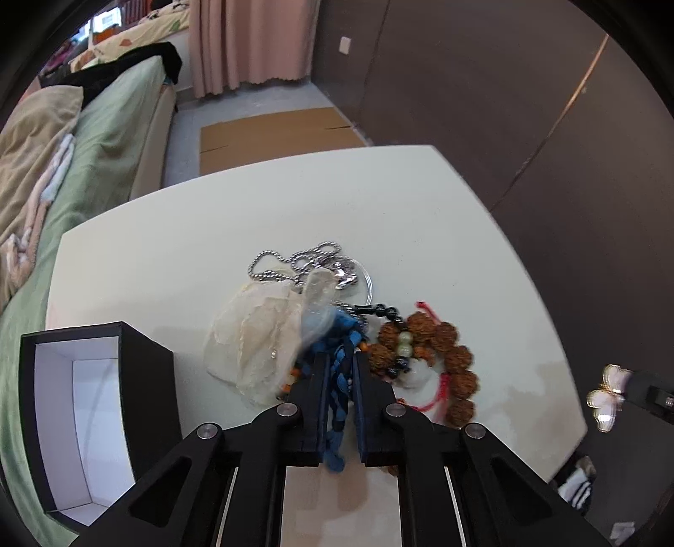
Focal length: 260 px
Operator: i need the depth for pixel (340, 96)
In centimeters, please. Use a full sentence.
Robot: Relative to the camera, pixel (340, 96) sits at a depth of 102.4 centimeters.
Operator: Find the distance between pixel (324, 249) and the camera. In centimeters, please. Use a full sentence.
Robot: The z-distance from the camera to pixel (324, 249) is 18.4 centimeters.
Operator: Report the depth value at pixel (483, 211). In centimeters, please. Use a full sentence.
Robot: In camera coordinates, pixel (483, 211) has a depth of 22.7 centimeters.
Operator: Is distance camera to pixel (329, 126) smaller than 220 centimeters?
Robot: yes
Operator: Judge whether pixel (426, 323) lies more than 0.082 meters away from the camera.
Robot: yes
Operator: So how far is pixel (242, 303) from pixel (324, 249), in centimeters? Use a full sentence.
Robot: Pixel (324, 249) lies at a distance from pixel (242, 303) of about 7.1 centimeters.
